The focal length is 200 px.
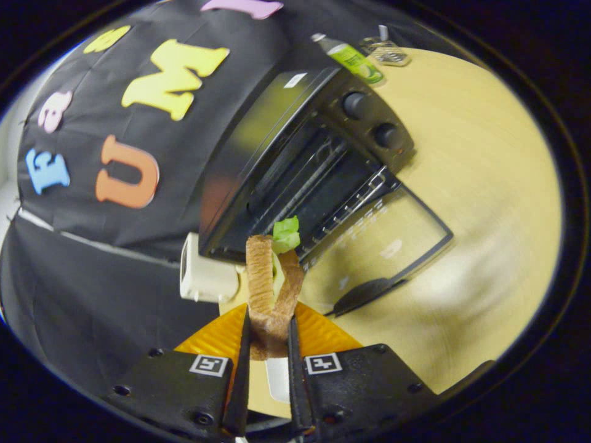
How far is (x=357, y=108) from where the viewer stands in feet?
0.558

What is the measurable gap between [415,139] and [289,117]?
0.244 metres

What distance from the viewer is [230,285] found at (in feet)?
1.658

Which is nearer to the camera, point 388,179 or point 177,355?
point 177,355

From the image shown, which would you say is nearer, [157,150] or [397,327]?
[397,327]

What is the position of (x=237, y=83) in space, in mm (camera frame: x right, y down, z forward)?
(-170, -536, 482)

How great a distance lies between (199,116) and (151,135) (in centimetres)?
19.3

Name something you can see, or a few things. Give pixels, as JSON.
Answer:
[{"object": "sandwich", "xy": [268, 290]}, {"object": "toaster oven", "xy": [300, 160]}, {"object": "green lettuce leaf", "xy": [285, 233]}, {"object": "green label", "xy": [353, 59]}]

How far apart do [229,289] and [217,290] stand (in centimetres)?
3.6

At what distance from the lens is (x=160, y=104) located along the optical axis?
0.440 metres

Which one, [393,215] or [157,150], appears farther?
[157,150]

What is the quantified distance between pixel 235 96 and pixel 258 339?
2.376 feet

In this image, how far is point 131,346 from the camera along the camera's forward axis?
1.431ft

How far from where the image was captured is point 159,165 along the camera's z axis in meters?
0.572

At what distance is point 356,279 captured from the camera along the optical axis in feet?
0.949

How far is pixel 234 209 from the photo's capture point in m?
0.244

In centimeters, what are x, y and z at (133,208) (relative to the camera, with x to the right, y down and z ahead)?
(-65.9, -6.4, 61.5)

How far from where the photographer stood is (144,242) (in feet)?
2.327
